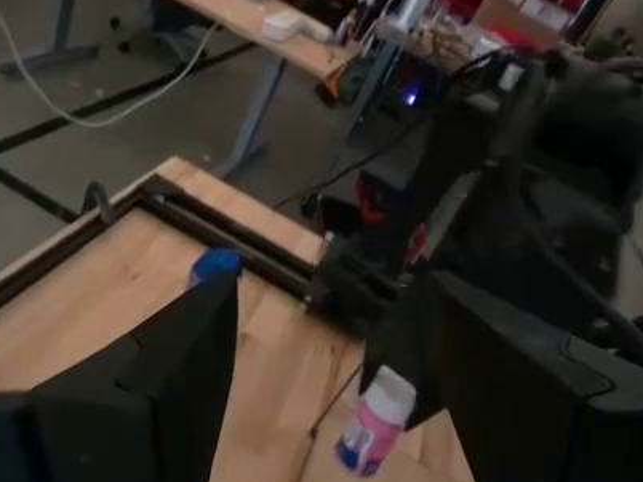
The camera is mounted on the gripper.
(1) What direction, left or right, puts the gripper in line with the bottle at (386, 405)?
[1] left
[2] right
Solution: [2] right
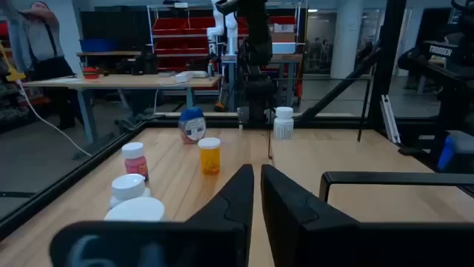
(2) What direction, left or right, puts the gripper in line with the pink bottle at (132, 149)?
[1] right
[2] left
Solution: [2] left
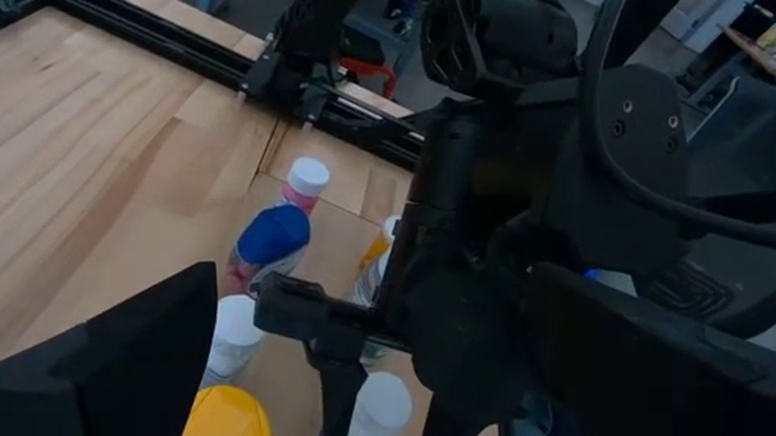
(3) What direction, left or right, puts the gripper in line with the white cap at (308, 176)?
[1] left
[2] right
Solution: [1] left
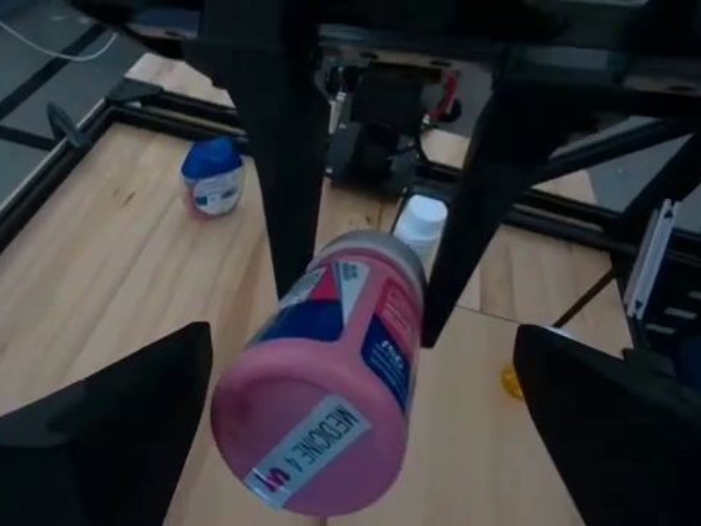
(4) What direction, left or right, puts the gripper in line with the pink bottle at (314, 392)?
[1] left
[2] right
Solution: [1] left
